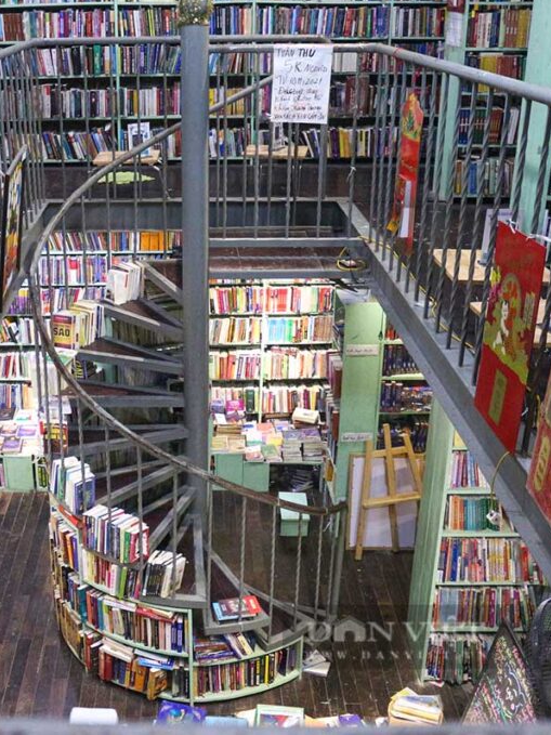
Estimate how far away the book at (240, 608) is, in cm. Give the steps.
Endpoints: (213, 613), (260, 604)
Actual size ≈ 30.9 cm
Size in pixels = √((260 − 213)² + (613 − 604)²) = 48 px
Focal length ≈ 860 px
Distance = focal length × actual size ÷ size in pixels = 860 × 30.9 ÷ 48 = 553.6 cm
